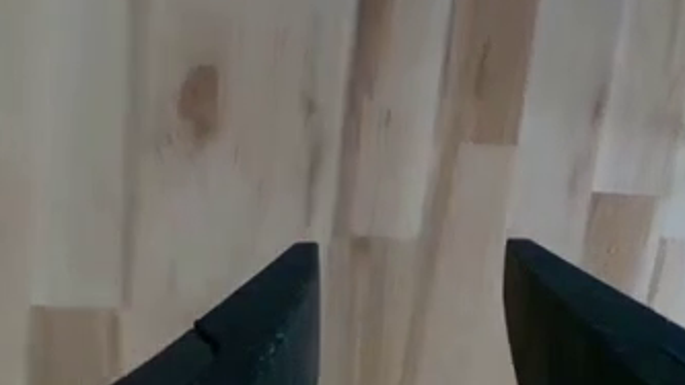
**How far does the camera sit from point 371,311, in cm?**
33.2 centimetres

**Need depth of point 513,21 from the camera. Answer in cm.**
31.2 centimetres

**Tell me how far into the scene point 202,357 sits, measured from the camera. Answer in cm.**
6.8 centimetres

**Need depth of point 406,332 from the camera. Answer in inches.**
13.3 inches

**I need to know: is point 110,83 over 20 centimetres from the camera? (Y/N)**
Y

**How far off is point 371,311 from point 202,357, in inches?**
10.6 inches

